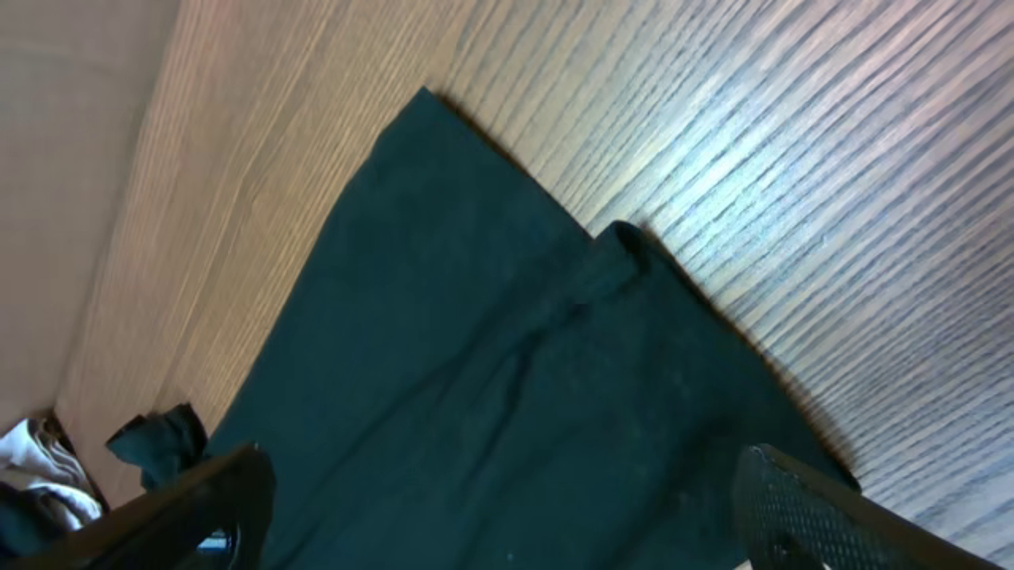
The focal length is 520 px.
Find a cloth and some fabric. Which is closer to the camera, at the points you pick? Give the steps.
Cloth: at (160, 442), depth ~ 43.7 cm
Fabric: at (504, 402), depth ~ 26.7 cm
Compare the depths: 26.7 < 43.7
Answer: fabric
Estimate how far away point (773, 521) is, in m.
0.082
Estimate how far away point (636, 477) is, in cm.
23.1
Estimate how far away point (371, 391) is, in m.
0.323
